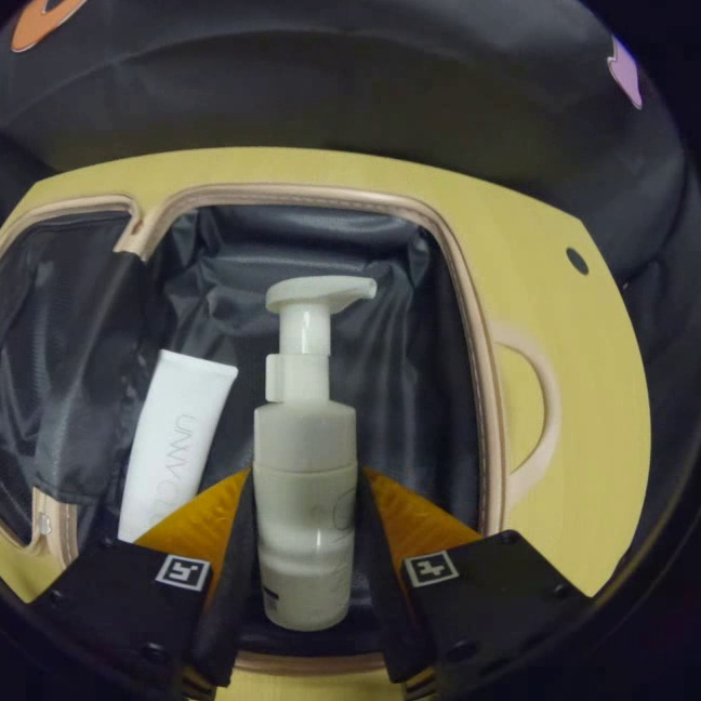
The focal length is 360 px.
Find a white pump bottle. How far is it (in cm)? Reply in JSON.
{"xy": [305, 463], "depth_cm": 11.4}
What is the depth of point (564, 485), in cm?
21.5
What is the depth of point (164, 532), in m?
0.091
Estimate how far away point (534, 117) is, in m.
0.362
